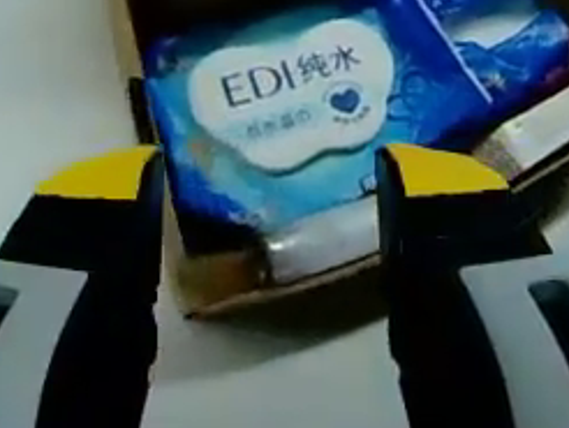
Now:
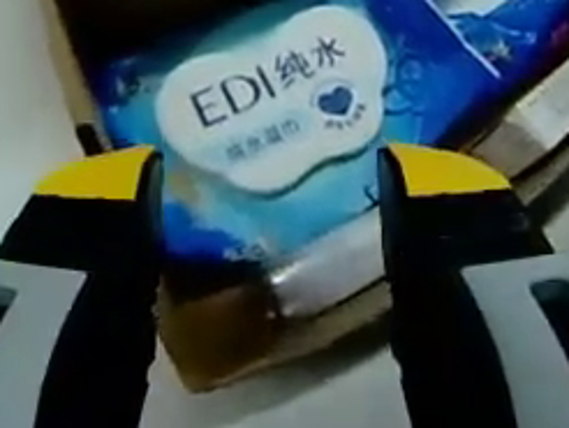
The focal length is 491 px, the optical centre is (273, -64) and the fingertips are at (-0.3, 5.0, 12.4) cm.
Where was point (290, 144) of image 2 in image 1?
[300, 131]
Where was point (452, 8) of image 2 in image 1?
[458, 36]
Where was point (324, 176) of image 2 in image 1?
[326, 164]
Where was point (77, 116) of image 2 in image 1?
[130, 74]
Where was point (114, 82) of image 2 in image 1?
[156, 58]
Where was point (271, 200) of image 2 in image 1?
[277, 177]
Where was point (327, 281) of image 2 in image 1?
[317, 252]
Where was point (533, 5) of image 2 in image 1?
[531, 46]
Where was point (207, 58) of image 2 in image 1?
[238, 49]
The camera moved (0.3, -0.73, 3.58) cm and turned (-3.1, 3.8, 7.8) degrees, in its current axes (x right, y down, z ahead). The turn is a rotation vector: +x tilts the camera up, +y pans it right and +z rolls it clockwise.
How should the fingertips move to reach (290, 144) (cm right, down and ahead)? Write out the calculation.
Match in image 1: (300, 131)
Lens distortion: large, but it mostly cancels out here
Corrected for the turn = (300, 131) rotated by (3.1, -3.8, -7.8) degrees = (291, 97)
Disparity in y = 97 - 144 = -47 px
Pixels from centre = 97 - (-64) = 161 px
Depth = (focal length * move down - pixels from centre * move ahead) / disparity = (491 * (-0.73) - 161 * 3.58) / (-47) = (-358.43 - 576.38) / (-47) = -934.81 / (-47) = 19.9 cm
Right of the camera ≈ 0.7 cm
Down from the camera ≈ 9.0 cm
Offset = (right, down, depth) - fingertips = (0.7, 9.0, 19.9) - (-0.3, 5.0, 12.4) = (1.0, 4.0, 7.5) cm
Is that point where the fingertips would close? no
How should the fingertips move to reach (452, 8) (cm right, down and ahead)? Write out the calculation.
Match in image 1: (458, 36)
Lens distortion: too large to triangulate
Depth ≈ 24.1 cm
Right of the camera ≈ 9.3 cm
Down from the camera ≈ 3.7 cm
Offset = (right, down, depth) - fingertips = (9.3, 3.7, 24.1) - (-0.3, 5.0, 12.4) = (9.6, -1.3, 11.7) cm
Is that point where the fingertips would close? no
